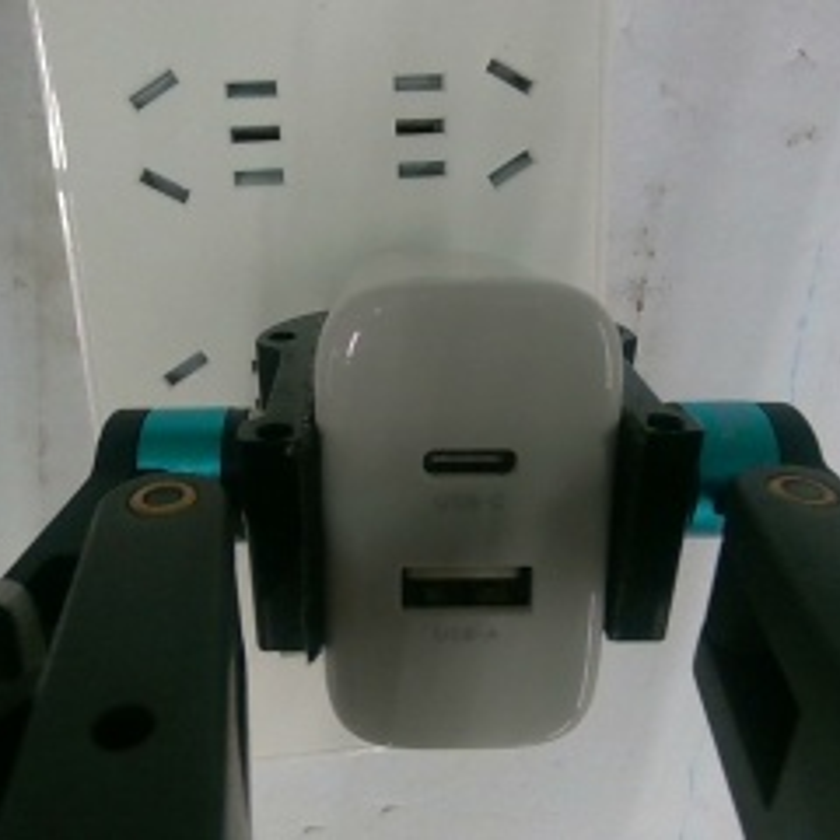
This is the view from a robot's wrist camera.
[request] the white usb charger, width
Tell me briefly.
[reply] Around 0.029 m across.
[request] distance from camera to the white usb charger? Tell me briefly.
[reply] The camera is 0.079 m from the white usb charger.
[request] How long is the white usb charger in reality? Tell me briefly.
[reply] About 0.052 m, I think.
